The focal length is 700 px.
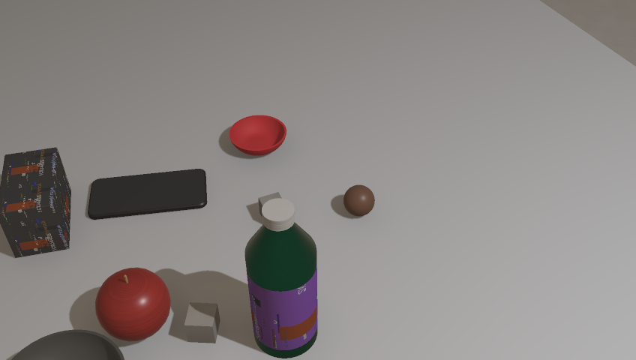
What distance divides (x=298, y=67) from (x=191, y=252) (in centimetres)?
42.2

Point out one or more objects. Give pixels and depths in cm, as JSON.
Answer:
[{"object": "box", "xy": [35, 202], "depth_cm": 80.5}, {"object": "bottle", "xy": [282, 283], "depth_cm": 65.4}]

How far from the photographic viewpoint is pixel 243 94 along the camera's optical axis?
1.093 metres

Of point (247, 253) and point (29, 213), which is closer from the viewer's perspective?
point (247, 253)

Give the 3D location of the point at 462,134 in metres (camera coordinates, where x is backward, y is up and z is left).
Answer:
(-1.014, 0.066, -0.209)

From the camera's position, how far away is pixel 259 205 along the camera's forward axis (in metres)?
0.886

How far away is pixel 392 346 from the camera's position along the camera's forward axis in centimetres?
74.6

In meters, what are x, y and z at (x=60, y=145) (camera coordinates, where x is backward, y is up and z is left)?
(-1.003, 0.050, 0.369)

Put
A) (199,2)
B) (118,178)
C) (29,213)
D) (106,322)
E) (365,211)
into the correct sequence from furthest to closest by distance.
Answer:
(199,2) → (118,178) → (365,211) → (29,213) → (106,322)

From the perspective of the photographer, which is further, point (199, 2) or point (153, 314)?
point (199, 2)

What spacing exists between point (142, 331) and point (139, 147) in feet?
1.155

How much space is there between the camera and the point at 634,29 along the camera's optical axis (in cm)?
252.0

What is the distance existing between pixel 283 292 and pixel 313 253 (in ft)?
0.152

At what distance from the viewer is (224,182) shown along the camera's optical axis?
94.1 cm

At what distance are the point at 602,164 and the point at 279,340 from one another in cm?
53.1

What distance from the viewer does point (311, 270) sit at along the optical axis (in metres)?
0.667

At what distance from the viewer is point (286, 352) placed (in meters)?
0.728

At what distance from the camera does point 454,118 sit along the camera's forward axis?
3.419 feet
